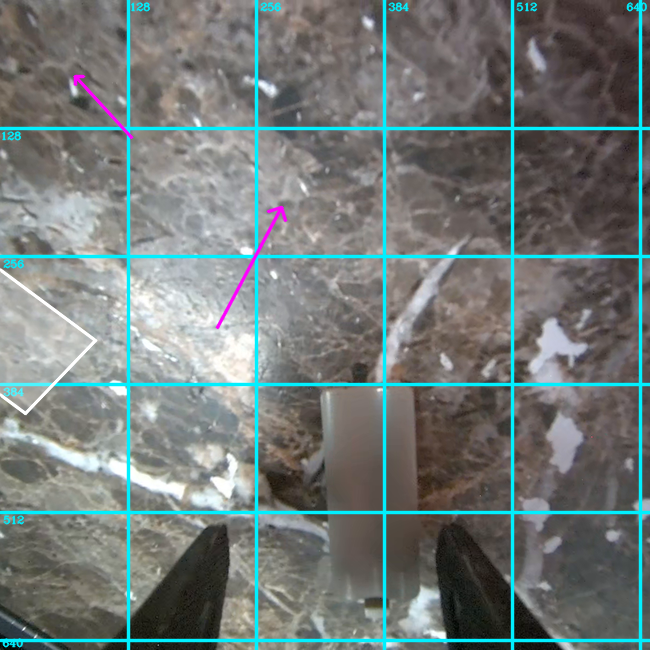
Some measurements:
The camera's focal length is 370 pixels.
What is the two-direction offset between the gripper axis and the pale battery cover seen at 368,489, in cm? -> 1.1 to the right, 1.0 up
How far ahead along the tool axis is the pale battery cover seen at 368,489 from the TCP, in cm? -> 0.8
